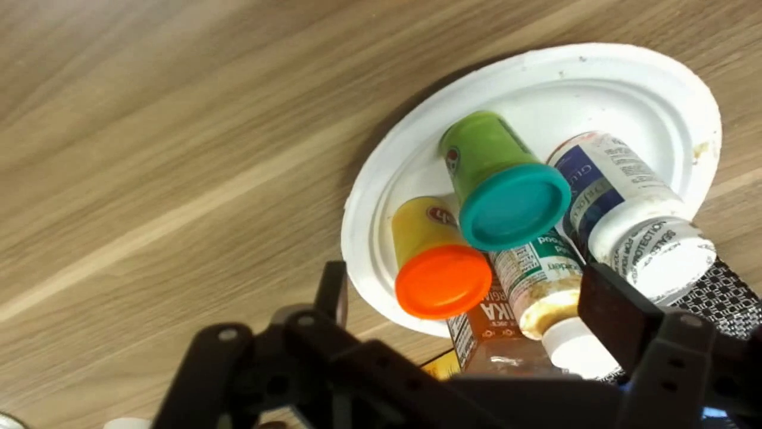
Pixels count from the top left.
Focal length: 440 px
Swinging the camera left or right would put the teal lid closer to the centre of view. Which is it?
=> Right.
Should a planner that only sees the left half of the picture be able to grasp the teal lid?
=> No.
